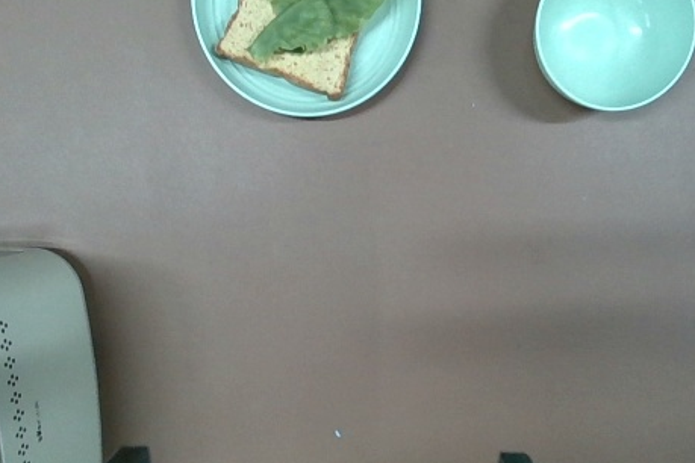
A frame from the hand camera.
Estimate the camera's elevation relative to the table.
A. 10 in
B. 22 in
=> B.
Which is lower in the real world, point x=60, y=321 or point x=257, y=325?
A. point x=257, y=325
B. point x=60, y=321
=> A.
